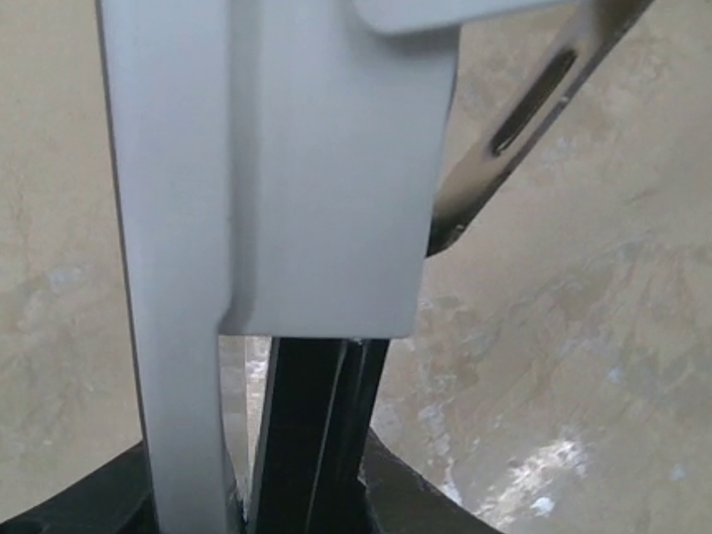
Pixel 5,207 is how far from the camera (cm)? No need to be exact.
32 centimeters
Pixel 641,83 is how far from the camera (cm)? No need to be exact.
40 centimeters
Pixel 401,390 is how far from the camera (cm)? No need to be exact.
31 centimeters
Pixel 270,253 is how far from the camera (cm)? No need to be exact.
6 centimeters
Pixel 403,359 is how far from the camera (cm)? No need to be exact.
32 centimeters
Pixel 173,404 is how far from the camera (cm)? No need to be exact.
6 centimeters
